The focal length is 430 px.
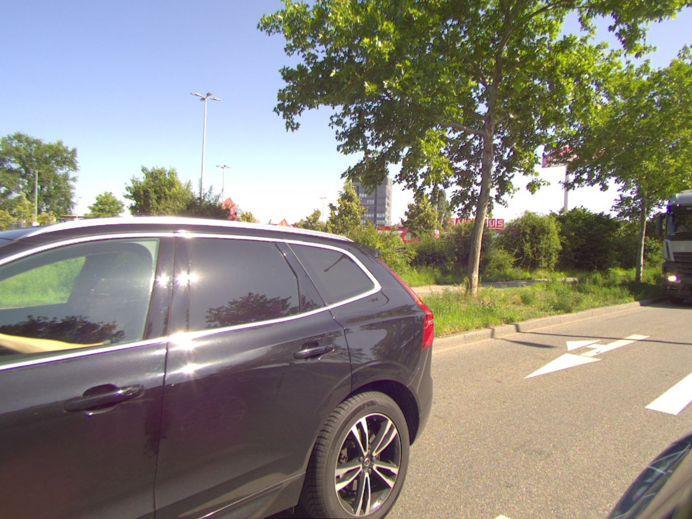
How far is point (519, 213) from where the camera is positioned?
95.2 ft

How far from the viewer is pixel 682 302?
50.9ft

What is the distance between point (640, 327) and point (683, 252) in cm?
702

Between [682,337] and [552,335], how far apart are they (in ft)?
8.17

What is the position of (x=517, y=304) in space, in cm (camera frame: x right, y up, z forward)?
(439, -111, 1146)

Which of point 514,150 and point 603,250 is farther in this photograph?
point 603,250

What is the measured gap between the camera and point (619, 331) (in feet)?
29.6

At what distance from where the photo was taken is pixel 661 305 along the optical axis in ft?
47.0

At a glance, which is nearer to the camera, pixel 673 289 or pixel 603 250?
pixel 673 289

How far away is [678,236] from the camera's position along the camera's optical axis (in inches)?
592

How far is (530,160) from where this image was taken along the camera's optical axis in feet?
38.8

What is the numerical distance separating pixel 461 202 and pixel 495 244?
1460 cm

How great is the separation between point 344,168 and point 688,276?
12.4m

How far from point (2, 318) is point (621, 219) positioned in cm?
4217

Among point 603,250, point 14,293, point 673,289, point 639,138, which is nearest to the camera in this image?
point 14,293

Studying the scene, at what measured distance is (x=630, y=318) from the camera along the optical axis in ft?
36.2

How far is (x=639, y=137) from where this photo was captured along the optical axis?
19.9 m

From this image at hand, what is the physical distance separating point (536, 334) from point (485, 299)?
9.35 ft

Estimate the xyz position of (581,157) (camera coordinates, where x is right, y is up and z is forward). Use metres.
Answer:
(10.99, 4.62, 20.88)

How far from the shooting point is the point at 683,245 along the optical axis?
14.8 meters

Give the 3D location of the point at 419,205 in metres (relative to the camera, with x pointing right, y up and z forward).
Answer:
(5.70, 4.12, 34.33)

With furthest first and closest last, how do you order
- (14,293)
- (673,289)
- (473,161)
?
(673,289), (473,161), (14,293)

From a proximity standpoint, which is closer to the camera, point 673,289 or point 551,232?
point 673,289
